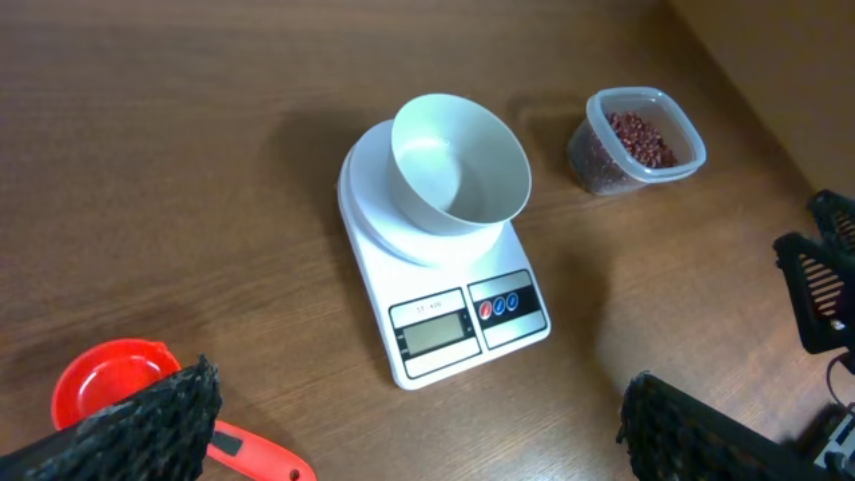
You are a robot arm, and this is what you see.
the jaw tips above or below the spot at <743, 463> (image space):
above
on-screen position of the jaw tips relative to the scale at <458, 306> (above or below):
below
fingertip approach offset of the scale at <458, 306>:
221 mm
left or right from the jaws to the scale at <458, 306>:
right
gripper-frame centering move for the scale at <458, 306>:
25 mm to the right, then 129 mm down
